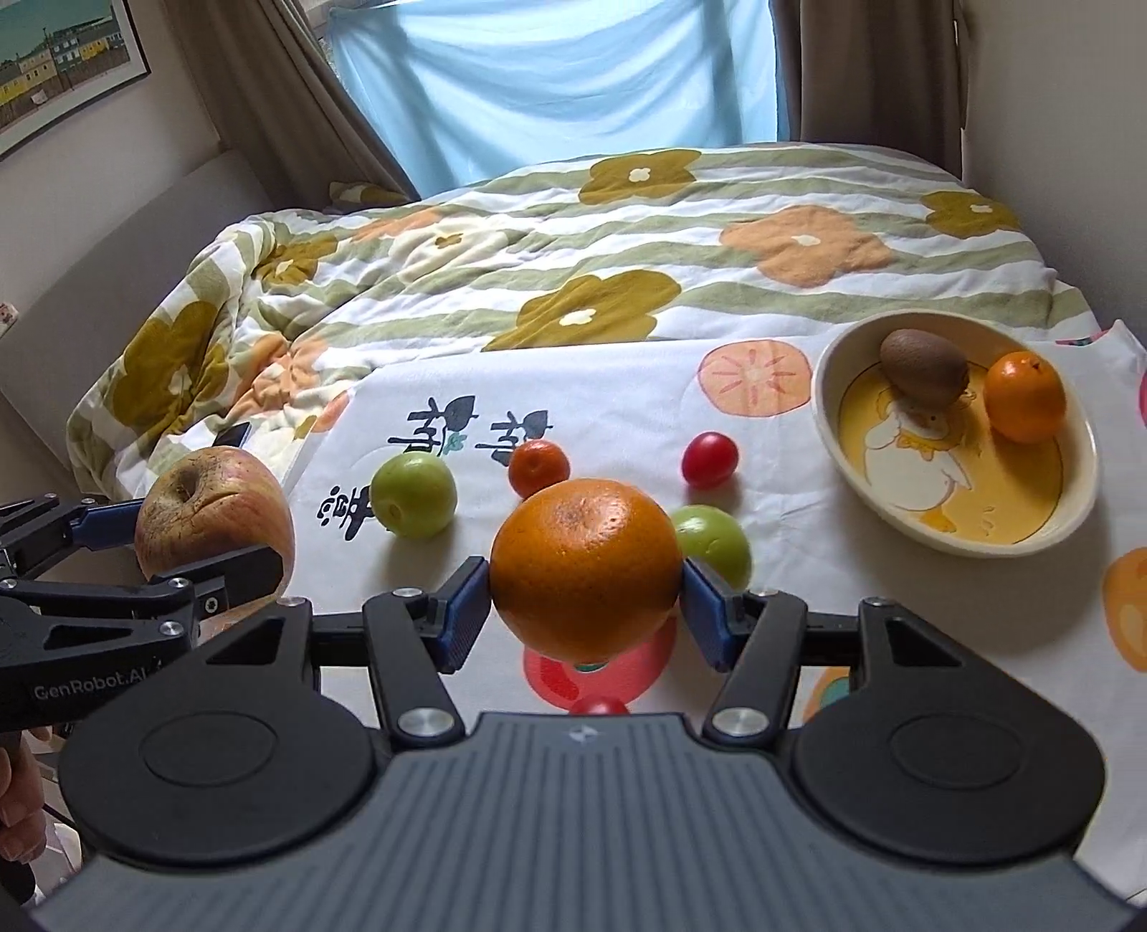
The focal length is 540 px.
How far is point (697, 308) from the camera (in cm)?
69.7
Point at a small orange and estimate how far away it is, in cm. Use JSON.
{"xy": [587, 558], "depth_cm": 12.1}
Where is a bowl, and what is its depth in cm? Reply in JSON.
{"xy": [965, 490], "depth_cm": 24.9}
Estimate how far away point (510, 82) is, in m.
1.315
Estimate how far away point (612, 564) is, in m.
0.121
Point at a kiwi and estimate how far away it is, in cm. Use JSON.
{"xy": [922, 363], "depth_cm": 28.3}
